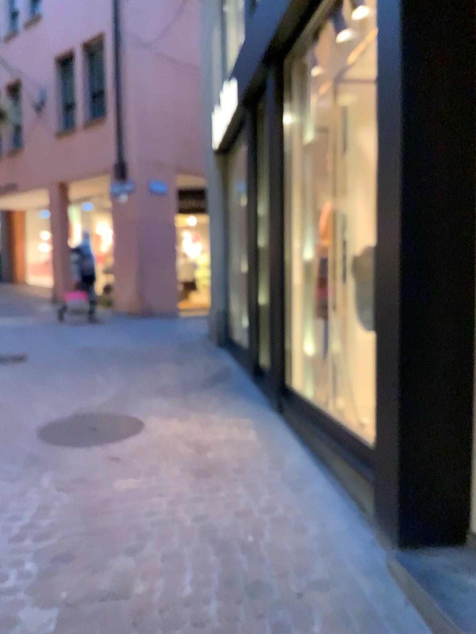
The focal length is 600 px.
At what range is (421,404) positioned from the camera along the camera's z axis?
90.9 inches

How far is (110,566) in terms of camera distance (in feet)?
7.76

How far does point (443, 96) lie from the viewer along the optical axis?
88.5 inches

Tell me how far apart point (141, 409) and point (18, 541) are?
6.94 feet

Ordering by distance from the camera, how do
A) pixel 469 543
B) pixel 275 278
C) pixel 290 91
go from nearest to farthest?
pixel 469 543, pixel 290 91, pixel 275 278

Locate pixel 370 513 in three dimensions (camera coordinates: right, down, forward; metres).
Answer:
(0.58, 0.85, 2.63)

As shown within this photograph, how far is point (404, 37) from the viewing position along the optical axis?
90.1 inches

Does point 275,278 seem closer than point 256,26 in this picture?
No

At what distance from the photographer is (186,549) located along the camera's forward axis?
97.4 inches

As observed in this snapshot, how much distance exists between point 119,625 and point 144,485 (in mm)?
1165

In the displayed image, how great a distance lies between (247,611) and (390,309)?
1.19 meters

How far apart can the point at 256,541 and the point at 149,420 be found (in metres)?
1.99

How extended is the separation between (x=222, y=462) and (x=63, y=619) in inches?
60.0

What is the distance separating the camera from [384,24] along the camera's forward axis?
91.5 inches

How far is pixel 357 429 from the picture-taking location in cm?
325

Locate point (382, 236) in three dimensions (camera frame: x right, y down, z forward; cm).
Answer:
(55, -30, 230)

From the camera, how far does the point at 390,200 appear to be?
2259 mm

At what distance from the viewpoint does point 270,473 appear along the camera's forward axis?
328cm

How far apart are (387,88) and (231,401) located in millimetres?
3032

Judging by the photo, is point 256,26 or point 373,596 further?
point 256,26

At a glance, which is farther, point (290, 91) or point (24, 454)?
point (290, 91)

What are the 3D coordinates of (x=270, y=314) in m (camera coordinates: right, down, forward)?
(0.24, -0.02, 4.59)

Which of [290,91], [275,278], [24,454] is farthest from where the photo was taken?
[275,278]
